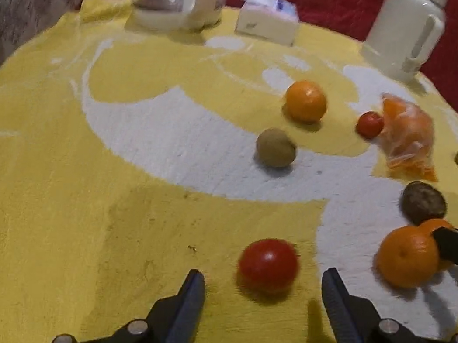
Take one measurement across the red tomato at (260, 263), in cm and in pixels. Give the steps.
Actual span ≈ 2.8 cm
Edges: (240, 255), (295, 279)
Span in the image = √((295 − 240)² + (279 − 255)²) = 60 px
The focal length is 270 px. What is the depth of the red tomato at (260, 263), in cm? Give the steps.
Depth = focal length × actual span ÷ span in the image = 270 × 2.8 ÷ 60 = 12.6 cm
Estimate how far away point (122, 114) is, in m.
0.187
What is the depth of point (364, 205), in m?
0.194
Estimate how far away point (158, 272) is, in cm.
12.5
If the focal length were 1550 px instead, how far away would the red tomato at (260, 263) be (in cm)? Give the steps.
Depth = focal length × actual span ÷ span in the image = 1550 × 2.8 ÷ 60 = 72.3 cm
